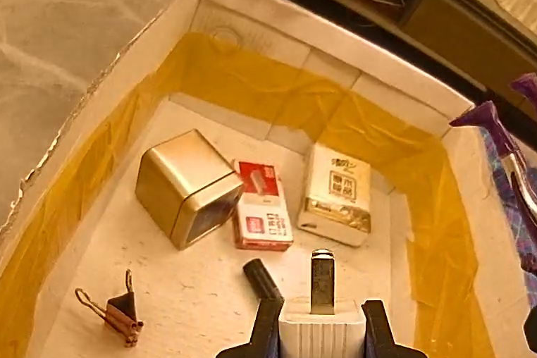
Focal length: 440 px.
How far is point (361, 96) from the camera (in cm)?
32.5
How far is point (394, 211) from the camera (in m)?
0.38
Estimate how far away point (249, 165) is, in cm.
32.1
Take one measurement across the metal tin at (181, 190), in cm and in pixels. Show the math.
Real size: about 6.2 cm
Opposite edges: (149, 216), (224, 156)
Size in pixels = sqrt((224 - 149)^2 + (216 - 156)^2) = 96 px
